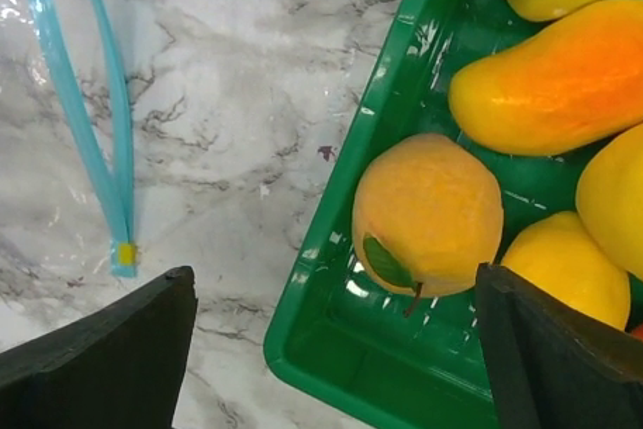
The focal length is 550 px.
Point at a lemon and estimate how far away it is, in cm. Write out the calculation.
Location: (553, 253)
Opposite edges: (524, 230), (629, 295)
Span in pixels = √((629 − 524)² + (295 − 230)²) = 123 px
Real span ≈ 5.6 cm
Depth = focal length × real span / span in pixels = 550 × 5.6 / 123 = 25.0 cm
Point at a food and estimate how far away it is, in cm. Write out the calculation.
Location: (625, 59)
Opposite edges: (556, 23), (608, 134)
Span in pixels = √((608 − 556)² + (134 − 23)²) = 123 px
Real span ≈ 5.6 cm
Depth = focal length × real span / span in pixels = 550 × 5.6 / 123 = 25.0 cm
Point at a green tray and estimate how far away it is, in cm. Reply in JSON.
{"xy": [408, 376], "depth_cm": 31.3}
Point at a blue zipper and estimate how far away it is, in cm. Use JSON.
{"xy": [116, 186], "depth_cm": 33.9}
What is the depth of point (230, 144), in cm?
33.9
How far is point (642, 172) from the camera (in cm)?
22.8
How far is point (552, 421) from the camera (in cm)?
9.2
